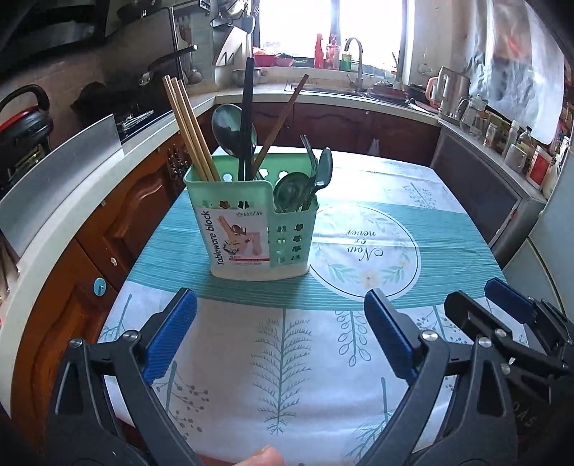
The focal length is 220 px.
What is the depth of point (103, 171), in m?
0.34
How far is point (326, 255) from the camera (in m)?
0.35
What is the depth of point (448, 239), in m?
0.38
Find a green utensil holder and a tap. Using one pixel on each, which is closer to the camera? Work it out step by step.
Green utensil holder: at (236, 214), depth ~ 22.8 cm
Tap: at (357, 84), depth ~ 112.9 cm
Depths: 22.8 < 112.9
Closer: green utensil holder
